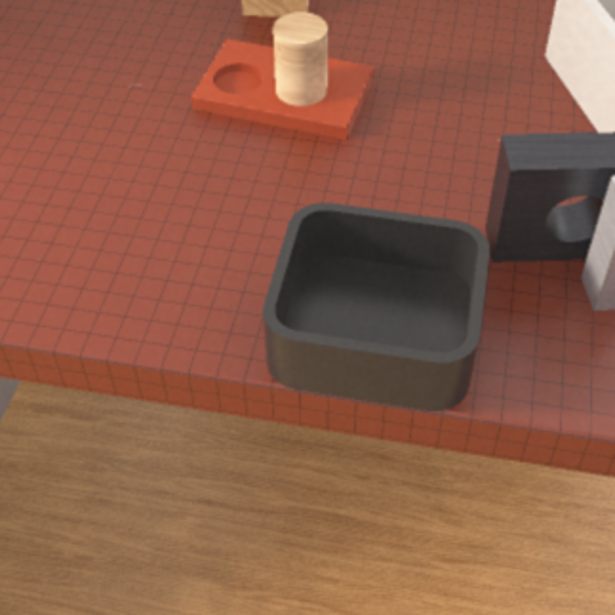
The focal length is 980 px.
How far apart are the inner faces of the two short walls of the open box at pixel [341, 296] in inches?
3.2 inches

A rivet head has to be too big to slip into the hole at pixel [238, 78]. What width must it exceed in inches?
1.1 inches

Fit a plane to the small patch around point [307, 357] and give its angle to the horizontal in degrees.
90 degrees

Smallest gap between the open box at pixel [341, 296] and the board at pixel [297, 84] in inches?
3.4 inches

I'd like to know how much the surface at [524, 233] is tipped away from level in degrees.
90 degrees

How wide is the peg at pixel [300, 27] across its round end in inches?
1.1 inches

